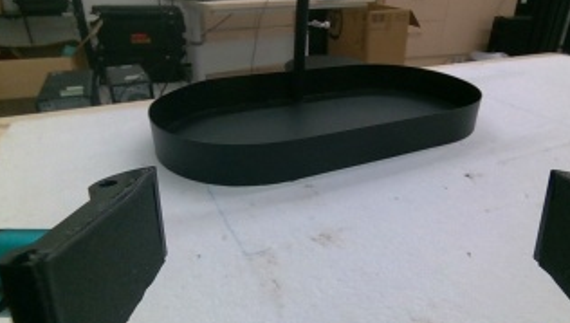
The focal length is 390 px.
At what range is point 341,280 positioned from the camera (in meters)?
0.18

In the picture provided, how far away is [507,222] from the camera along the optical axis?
222mm

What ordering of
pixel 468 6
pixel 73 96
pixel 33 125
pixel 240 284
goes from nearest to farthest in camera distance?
pixel 240 284, pixel 33 125, pixel 73 96, pixel 468 6

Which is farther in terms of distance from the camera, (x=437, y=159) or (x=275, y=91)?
(x=275, y=91)

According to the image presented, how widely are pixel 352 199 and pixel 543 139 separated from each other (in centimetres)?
20.4

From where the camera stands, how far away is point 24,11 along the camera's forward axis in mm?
2394

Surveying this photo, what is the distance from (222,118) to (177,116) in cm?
4.0

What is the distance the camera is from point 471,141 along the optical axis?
32.6 cm

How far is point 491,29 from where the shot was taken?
3.17 metres

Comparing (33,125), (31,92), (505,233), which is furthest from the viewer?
(31,92)

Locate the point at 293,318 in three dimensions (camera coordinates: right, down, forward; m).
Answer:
(0.004, 0.067, 0.167)

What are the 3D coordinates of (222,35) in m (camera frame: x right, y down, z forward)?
(-0.295, -0.605, 1.898)

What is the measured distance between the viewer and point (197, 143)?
0.25 meters

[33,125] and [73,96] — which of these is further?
[73,96]

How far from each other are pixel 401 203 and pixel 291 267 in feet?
0.29

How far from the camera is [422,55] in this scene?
10.033 ft

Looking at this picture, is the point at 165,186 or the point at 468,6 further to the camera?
the point at 468,6

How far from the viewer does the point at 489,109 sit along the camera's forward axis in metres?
0.40

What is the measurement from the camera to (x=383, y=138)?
28.5 centimetres

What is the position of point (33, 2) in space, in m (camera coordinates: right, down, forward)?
(-1.480, -0.937, 2.395)

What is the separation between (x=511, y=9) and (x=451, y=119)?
3.57 m

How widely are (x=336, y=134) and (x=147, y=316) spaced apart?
0.517 ft

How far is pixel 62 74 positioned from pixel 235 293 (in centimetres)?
172.1
